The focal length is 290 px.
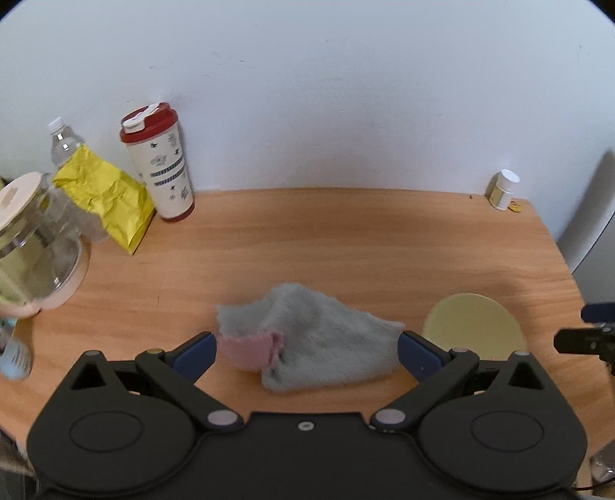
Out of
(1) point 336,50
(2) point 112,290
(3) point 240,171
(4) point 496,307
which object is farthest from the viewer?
(3) point 240,171

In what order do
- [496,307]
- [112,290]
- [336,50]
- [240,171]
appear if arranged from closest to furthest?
[496,307], [336,50], [112,290], [240,171]

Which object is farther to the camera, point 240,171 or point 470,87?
point 240,171

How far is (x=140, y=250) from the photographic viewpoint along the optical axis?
401mm

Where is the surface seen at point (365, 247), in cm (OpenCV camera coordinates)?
(7.5, -1.9, 39.9)

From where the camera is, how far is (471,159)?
0.422 m

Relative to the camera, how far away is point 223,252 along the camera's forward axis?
0.396 meters

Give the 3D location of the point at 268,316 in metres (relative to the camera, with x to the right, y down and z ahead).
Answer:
(-0.045, 0.057, 0.296)

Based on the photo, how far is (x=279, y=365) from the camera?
28.0cm

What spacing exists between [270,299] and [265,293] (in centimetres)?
3.1

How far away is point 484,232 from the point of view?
41.7 cm

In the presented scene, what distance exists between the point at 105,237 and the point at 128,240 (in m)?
0.079

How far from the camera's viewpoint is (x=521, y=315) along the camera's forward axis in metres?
0.320

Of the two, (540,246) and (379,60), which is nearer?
(379,60)

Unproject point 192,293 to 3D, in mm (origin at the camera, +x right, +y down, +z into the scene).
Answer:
(-154, 41, 354)

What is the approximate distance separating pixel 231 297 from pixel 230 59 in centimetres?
31.6

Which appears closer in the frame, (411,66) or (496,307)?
(496,307)

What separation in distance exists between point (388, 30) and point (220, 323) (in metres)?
0.418

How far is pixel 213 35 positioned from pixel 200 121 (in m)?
0.137

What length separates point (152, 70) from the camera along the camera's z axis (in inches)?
11.78

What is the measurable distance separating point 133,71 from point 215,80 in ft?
0.436

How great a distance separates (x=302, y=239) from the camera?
1.341 feet

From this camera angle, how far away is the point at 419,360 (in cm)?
11.3
